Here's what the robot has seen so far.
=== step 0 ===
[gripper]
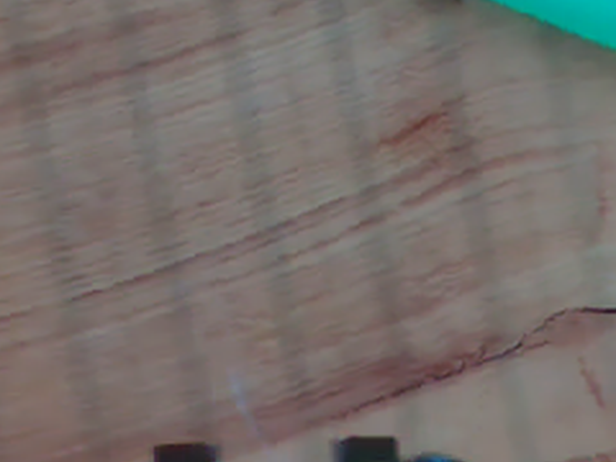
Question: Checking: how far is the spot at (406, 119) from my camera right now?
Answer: The depth is 44.6 centimeters.

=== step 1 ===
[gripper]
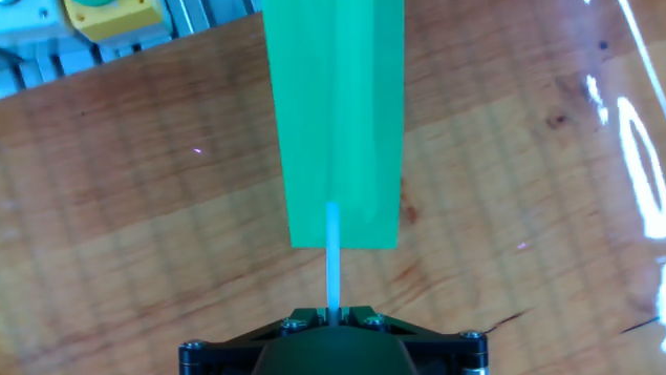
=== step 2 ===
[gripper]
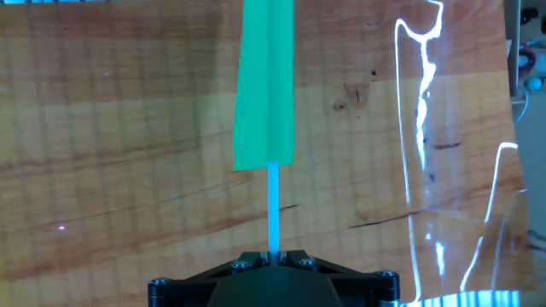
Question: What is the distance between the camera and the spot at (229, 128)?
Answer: Approximately 68.2 centimeters.

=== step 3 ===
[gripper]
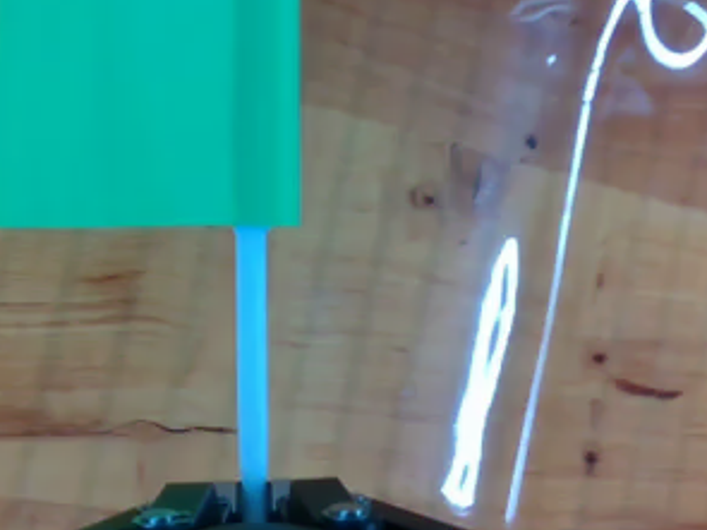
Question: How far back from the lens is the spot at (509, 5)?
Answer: 66.4 centimeters.

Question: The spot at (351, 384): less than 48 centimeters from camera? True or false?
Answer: false

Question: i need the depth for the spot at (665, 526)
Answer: It's 70.7 centimeters away.

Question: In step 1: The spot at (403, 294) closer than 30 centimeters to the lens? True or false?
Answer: false

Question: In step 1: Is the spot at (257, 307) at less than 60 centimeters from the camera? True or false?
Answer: true

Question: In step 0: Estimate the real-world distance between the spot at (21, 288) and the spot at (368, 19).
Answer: It's about 16.9 centimeters.

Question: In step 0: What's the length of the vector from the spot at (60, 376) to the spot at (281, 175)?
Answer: ~11.4 centimeters

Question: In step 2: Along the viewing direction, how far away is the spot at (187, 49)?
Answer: Estimated at 66.2 centimeters.

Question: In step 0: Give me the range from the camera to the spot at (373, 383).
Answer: Approximately 45.1 centimeters.

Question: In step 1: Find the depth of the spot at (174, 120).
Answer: 48.1 centimeters.

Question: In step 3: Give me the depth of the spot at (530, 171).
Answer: Roughly 67.3 centimeters from the viewpoint.

